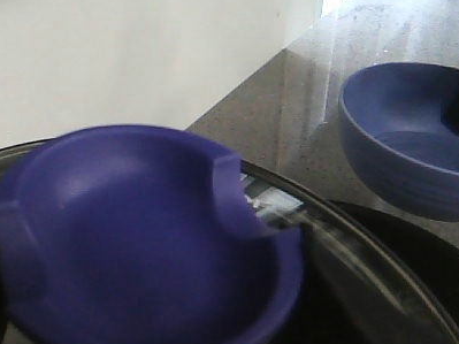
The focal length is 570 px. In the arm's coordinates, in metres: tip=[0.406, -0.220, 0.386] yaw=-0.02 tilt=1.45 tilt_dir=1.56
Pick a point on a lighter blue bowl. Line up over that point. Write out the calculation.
Lighter blue bowl: at (437, 174)
Going straight down, the gripper lands at: (143, 260)
Gap right in the picture ≈ 0.173 m
Gap up in the picture ≈ 0.198 m
Picture right, in the arm's axes = (cos(yaw), sin(yaw)) = (cos(-0.02), sin(-0.02)) = (1.000, -0.020)
Picture up, in the arm's axes = (-sin(yaw), cos(yaw)) = (0.020, 1.000)
Move = gap right · picture right + gap up · picture up = 0.173 · (1.000, -0.020) + 0.198 · (0.020, 1.000) = (0.177, 0.195) m
Goal = tip + move = (0.406, -0.220) + (0.177, 0.195) = (0.583, -0.025) m
Length of the move = √(0.177² + 0.195²) = 0.263 m
Already lined up (within 0.02 m)? 0.263 ≥ 0.02, so no
